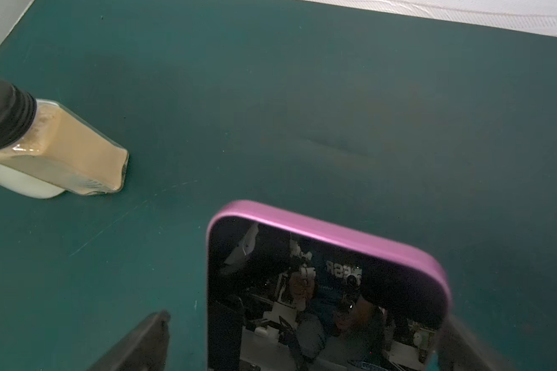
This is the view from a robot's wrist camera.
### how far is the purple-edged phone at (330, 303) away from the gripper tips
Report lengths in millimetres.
20 mm

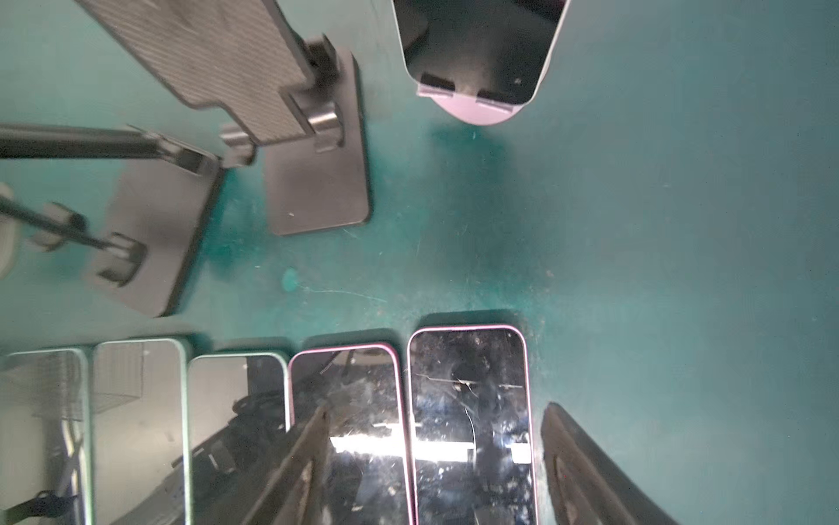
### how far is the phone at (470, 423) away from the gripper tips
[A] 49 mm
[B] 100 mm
B

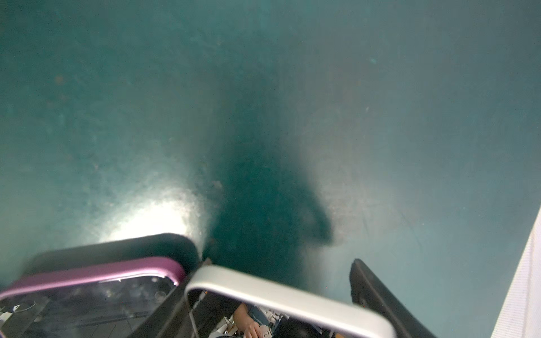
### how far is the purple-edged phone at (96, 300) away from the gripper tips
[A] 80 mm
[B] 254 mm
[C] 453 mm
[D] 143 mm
A

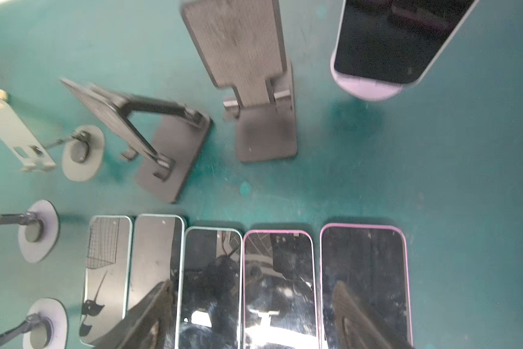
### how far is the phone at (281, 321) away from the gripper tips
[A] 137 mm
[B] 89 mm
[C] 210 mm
A

